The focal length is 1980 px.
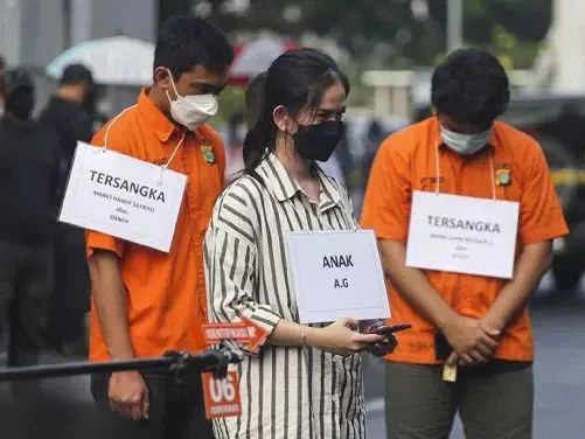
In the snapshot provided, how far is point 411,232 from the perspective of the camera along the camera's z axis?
6.56 m

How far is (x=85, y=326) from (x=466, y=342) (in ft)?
26.2

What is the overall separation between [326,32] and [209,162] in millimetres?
47153

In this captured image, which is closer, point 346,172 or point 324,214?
point 324,214

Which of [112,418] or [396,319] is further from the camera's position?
[396,319]

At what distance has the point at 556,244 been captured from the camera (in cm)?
1873

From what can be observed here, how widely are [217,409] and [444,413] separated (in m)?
1.89

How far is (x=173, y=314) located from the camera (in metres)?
5.56

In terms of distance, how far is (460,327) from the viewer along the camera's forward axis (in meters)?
6.35

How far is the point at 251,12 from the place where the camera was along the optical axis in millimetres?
42136

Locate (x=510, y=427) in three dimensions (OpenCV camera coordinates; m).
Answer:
(0.70, 0.67, 6.38)

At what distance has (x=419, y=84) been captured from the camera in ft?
162

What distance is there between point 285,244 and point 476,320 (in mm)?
1511

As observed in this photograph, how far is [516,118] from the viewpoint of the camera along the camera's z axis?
729 inches

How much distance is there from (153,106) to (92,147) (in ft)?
0.69

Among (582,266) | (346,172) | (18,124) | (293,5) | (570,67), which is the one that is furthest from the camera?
(570,67)

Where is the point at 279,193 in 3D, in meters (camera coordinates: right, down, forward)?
(-0.03, -0.07, 5.06)

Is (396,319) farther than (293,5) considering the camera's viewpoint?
No

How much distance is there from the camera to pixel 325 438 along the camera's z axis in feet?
16.5

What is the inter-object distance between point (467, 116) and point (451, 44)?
61.7 m

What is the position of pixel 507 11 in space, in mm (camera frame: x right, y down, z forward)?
(7978, -7740, 73609)

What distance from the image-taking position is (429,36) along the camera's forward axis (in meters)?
64.0

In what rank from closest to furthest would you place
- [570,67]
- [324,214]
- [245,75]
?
[324,214], [245,75], [570,67]
